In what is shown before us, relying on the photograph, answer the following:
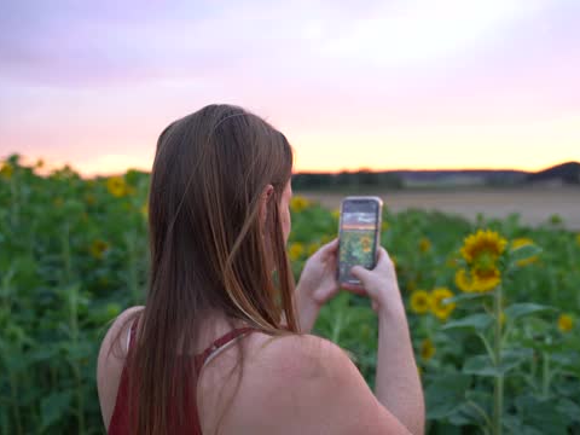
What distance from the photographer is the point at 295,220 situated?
5.91 metres

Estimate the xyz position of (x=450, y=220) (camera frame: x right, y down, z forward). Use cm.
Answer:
(232, 4, 1018)

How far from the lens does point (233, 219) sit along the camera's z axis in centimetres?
124

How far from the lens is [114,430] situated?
131cm

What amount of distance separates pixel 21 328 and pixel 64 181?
2586 mm

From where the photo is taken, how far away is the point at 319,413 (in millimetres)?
1129

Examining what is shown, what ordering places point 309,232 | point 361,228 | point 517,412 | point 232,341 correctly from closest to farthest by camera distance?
point 232,341, point 361,228, point 517,412, point 309,232

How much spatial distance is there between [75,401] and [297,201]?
3.04 m

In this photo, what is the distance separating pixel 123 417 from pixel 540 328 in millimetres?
1875

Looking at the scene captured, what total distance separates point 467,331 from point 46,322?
186 centimetres

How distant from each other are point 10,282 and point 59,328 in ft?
0.99

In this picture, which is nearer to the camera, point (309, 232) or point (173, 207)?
point (173, 207)

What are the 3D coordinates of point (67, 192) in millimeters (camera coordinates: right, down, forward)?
(-1608, -179, 5187)

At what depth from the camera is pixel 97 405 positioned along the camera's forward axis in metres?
2.95

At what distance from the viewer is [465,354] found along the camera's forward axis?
3.32 m

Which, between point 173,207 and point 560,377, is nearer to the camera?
point 173,207

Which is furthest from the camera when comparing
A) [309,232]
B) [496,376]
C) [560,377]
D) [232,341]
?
[309,232]

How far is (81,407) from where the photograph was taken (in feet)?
9.33

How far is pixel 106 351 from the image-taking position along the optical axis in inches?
55.1

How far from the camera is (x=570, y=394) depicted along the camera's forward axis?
271 centimetres

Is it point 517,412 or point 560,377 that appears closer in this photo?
point 517,412

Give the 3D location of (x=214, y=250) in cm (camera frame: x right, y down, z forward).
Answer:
(-13, 6, 123)

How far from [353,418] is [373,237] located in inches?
23.7
